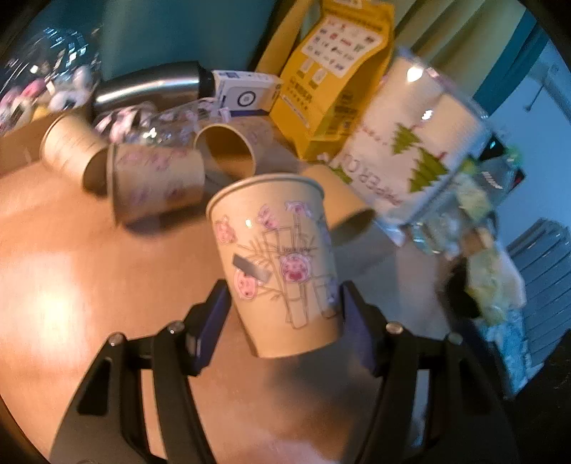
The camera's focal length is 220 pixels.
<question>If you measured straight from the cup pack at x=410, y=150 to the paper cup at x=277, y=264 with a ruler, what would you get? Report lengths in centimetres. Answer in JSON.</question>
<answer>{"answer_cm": 22.8}</answer>
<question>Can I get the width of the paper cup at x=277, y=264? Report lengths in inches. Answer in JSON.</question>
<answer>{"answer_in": 2.2}</answer>
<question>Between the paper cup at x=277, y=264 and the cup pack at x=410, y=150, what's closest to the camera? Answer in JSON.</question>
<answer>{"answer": "paper cup"}</answer>
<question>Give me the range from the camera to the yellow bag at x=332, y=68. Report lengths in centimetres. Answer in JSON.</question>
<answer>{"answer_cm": 22.3}</answer>
